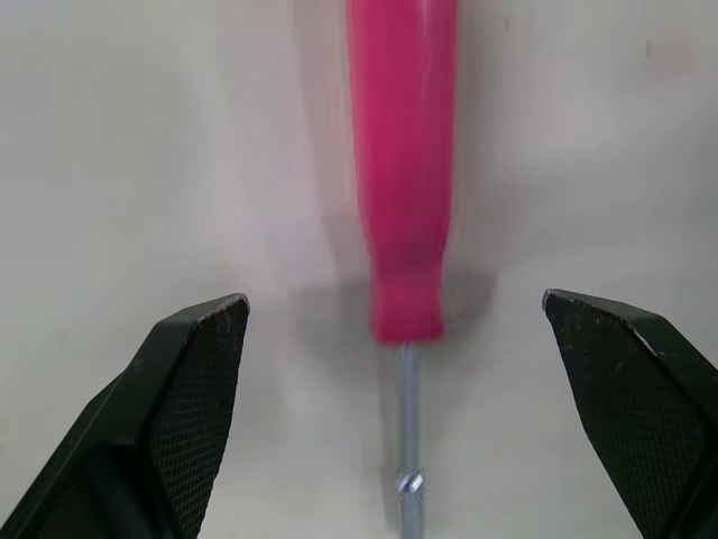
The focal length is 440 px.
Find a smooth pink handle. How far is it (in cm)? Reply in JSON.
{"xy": [402, 39], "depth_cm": 7.9}
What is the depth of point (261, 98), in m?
0.093
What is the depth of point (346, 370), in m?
0.119
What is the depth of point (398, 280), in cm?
9.6
